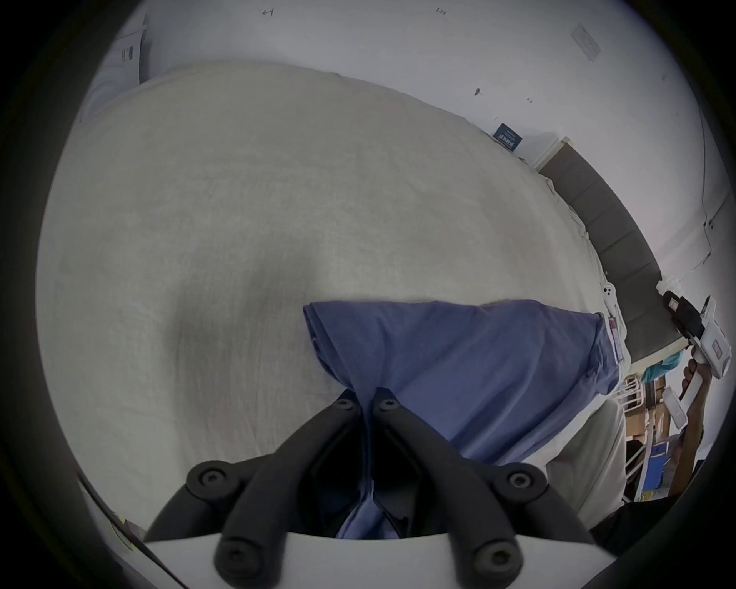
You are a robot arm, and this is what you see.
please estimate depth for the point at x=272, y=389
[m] 0.112 meters
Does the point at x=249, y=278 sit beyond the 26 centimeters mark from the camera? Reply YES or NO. NO
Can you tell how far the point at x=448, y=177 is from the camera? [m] 0.299 meters
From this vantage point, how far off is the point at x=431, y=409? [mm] 144 millimeters
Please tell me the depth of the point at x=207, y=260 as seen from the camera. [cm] 12.6 centimeters
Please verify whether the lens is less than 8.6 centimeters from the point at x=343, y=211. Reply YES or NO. NO
